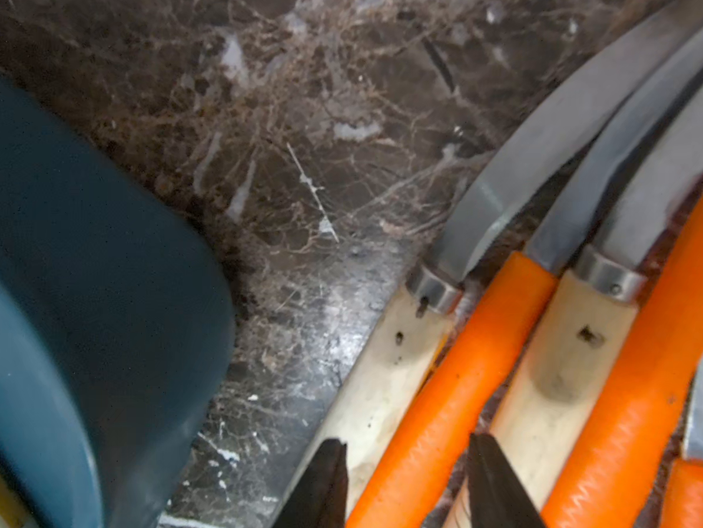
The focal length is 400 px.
The forward offset of the orange-handled sickle located at column 603, row 485 from the gripper's fingertips along the gripper's axis is 1.0 cm.
Laterally, the orange-handled sickle located at column 603, row 485 lies away from the gripper tips by 5.6 cm to the right.
Pointing the TCP at the orange-handled sickle located at column 603, row 485 means moving it in the image down.
